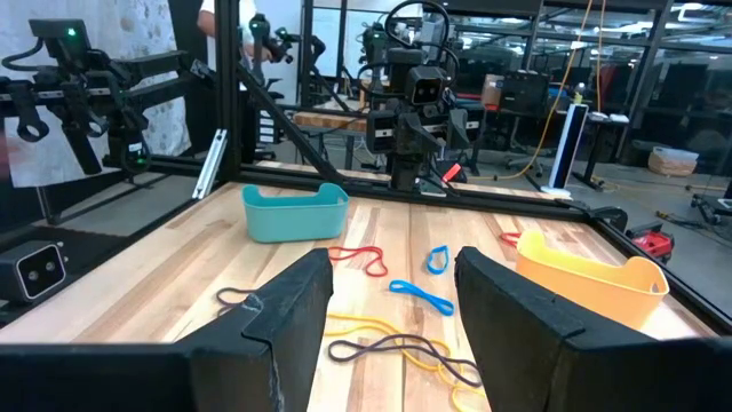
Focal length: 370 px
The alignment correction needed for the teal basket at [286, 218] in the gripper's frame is 0.12 metres to the left and 0.15 metres down.
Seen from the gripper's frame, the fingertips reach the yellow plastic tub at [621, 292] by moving 0.26 metres to the right, 0.17 metres down and 0.23 metres forward.
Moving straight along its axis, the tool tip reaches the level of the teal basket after 0.38 metres.
